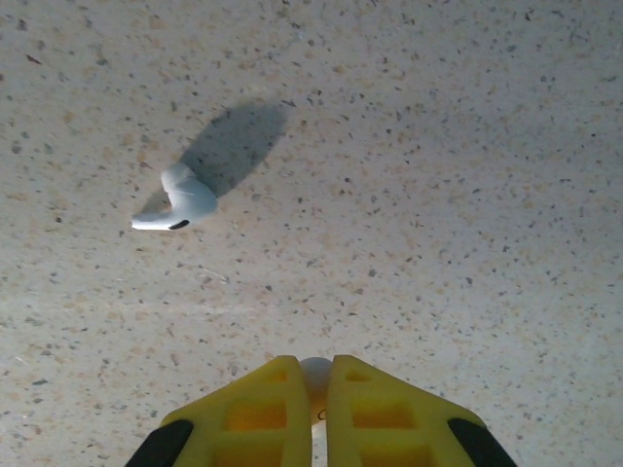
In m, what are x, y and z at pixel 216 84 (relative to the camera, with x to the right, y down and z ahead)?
(-0.035, -0.055, 0.137)

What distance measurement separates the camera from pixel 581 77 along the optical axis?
0.535 ft

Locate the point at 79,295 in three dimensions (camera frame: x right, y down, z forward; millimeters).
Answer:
(-93, 23, 150)

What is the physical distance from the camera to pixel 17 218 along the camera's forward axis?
137 millimetres

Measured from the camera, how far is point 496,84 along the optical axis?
0.514ft

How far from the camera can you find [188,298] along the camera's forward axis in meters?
0.158

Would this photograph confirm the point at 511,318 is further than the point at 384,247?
Yes

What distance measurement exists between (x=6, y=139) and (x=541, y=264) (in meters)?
0.232

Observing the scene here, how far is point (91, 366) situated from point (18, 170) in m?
0.083

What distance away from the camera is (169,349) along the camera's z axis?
164mm

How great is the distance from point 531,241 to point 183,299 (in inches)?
6.41

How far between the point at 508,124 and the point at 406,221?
0.060m

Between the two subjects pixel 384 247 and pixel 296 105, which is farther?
pixel 384 247

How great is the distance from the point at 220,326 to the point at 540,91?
6.72 inches

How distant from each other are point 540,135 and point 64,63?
189 mm

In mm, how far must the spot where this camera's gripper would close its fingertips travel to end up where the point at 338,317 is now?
83

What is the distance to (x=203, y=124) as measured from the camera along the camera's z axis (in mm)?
140

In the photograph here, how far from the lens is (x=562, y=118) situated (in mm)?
167

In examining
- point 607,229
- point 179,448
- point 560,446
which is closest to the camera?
point 179,448

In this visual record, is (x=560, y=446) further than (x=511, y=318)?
Yes

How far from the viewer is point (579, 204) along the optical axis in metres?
0.182

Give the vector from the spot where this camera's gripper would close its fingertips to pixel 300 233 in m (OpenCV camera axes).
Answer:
(-0.007, -0.036, 0.067)

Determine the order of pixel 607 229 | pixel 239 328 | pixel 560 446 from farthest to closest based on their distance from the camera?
pixel 560 446, pixel 607 229, pixel 239 328

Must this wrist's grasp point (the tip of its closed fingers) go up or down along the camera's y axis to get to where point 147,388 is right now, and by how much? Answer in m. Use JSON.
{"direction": "down", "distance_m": 0.032}

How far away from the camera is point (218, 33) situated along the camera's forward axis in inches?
5.21

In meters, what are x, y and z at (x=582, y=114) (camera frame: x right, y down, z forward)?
(0.120, -0.055, 0.168)

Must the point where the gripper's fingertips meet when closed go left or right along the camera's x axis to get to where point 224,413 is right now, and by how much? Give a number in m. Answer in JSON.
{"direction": "left", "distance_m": 0.017}
